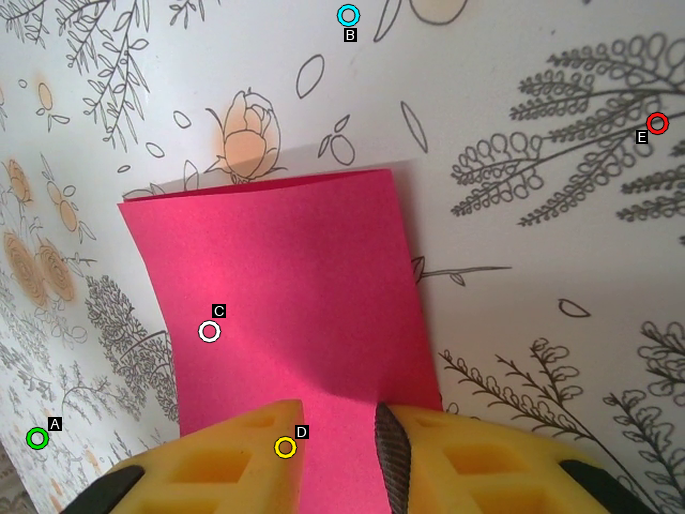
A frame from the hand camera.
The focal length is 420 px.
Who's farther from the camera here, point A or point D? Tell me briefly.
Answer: Farther: point A
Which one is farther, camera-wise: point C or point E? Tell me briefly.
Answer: Looks like point C.
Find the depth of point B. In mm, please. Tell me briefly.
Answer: Roughly 65 millimetres from the viewpoint.
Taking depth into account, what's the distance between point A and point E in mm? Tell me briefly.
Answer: approx 443 millimetres
